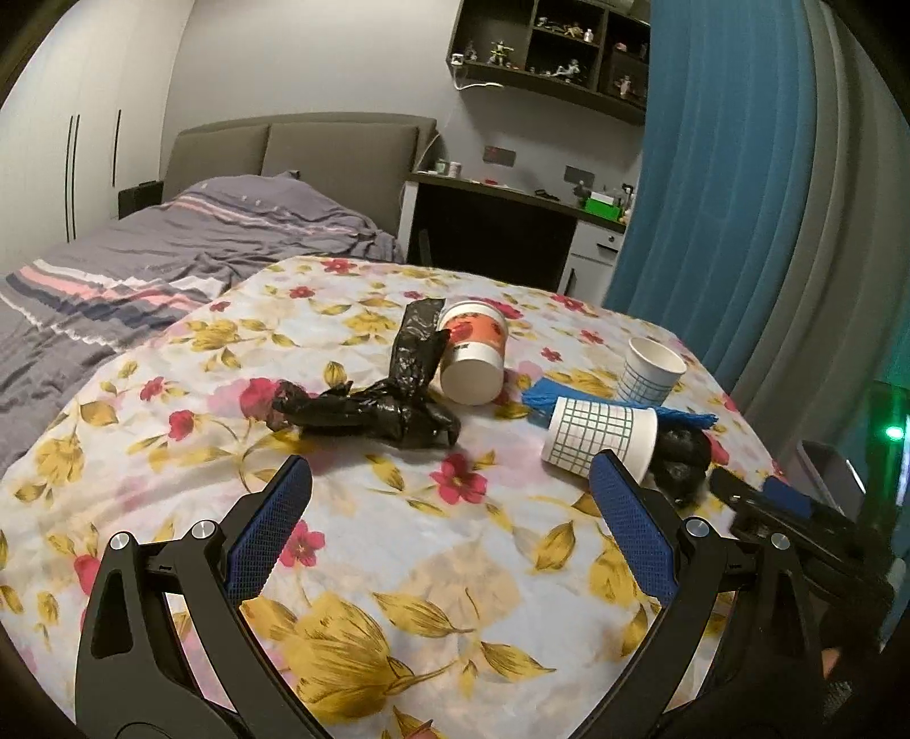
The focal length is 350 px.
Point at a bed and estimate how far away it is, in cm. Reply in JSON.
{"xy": [171, 245], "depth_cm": 93.6}
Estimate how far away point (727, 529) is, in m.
0.210
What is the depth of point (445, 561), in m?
0.178
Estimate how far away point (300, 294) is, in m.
0.451
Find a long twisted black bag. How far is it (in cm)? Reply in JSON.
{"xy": [370, 410], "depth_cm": 23.4}
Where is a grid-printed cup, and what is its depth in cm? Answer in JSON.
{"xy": [598, 435], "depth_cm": 22.5}
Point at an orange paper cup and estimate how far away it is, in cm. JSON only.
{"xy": [472, 353], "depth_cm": 28.6}
